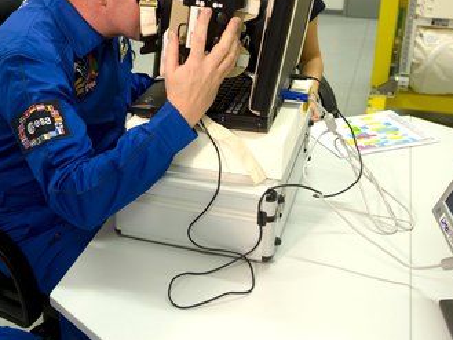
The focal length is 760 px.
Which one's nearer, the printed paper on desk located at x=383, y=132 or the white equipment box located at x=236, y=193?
The white equipment box.
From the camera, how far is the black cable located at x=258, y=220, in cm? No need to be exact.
127cm.
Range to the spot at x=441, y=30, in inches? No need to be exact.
111in.
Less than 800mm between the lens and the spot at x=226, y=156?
No.
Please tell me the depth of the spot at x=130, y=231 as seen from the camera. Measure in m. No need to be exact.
1.38m.
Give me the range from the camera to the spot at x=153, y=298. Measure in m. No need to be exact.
1.24m.
